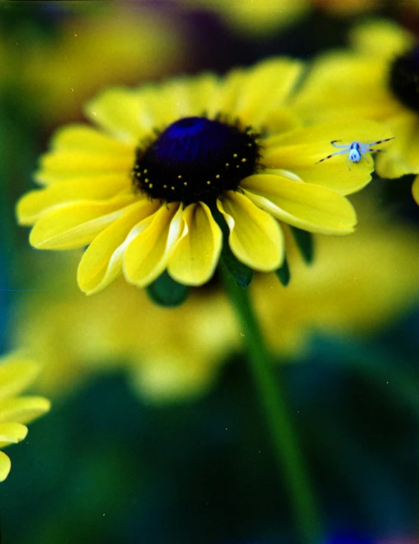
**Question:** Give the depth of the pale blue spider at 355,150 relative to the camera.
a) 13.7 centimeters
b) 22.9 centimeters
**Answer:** a

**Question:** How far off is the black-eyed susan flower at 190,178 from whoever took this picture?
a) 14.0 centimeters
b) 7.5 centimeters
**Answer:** a

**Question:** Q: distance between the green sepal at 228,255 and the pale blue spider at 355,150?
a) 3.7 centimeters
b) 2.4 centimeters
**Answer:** b

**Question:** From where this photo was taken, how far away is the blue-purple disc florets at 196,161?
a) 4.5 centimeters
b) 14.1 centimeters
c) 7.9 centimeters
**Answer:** b

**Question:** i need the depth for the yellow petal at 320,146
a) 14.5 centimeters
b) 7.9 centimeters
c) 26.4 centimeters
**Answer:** a

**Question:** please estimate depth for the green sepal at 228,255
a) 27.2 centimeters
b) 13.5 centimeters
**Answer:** b

